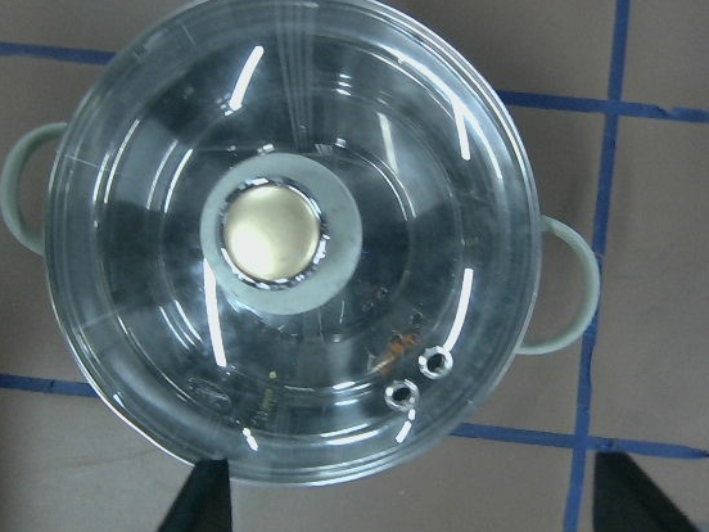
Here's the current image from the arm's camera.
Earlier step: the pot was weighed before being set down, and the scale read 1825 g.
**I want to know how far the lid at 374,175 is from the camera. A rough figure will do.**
about 346 mm

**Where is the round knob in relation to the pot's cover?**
The knob is on top of the clear cover, near its middle.

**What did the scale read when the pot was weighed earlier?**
1825 g

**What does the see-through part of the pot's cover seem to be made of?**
It seems to be made of clear glass.

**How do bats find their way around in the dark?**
Many bats use echolocation, making high-pitched calls and listening for the echoes.

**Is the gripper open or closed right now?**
It looks open.

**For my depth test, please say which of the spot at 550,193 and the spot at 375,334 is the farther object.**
the spot at 550,193

